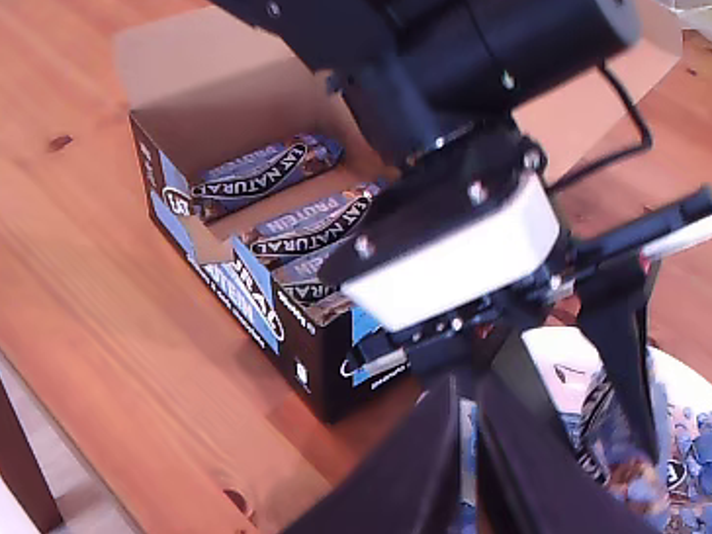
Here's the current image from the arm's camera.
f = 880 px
the box seen at <274, 163> distance from point <186, 229> ... 5.7 inches
shallower of the box seen at <274, 163> and point <186, 229> ... point <186, 229>
point <14, 448> observed depth ... 45.8 inches
point <392, 77> camera distance ... 12.2 inches
nearer of point <360, 362> and point <308, 38> ... point <308, 38>
true distance point <337, 376> to point <360, 362> ... 0.6 inches
range to point <337, 376> ... 19.5 inches
depth of point <206, 327> ... 22.7 inches
